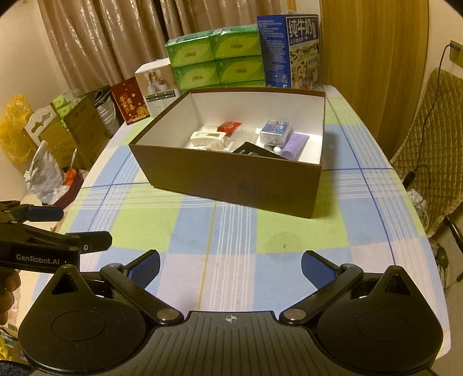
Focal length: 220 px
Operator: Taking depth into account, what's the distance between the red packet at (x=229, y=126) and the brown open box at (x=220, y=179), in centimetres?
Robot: They're about 21.1 centimetres apart.
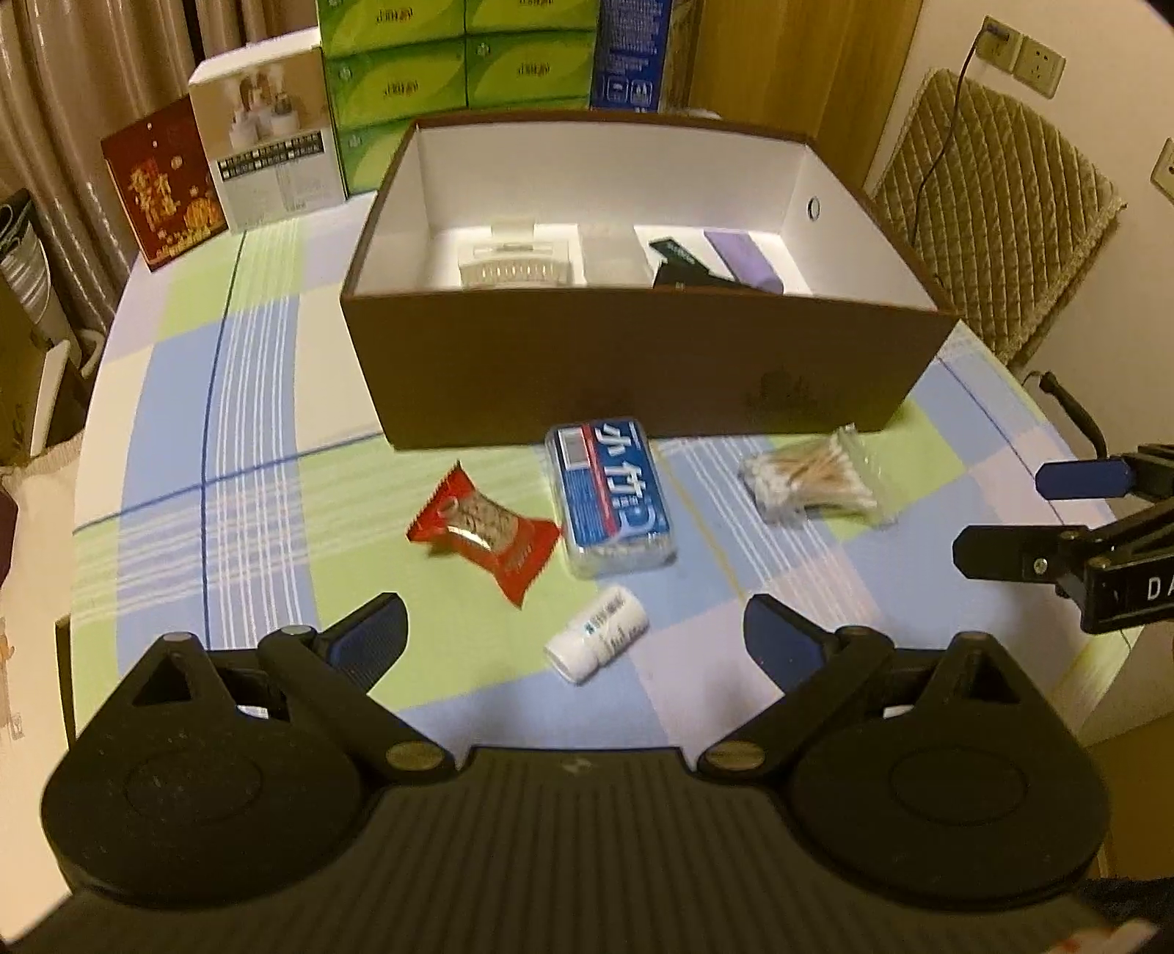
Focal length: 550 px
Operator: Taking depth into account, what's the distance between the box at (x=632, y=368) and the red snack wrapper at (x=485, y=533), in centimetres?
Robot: They're about 11.2 centimetres apart.
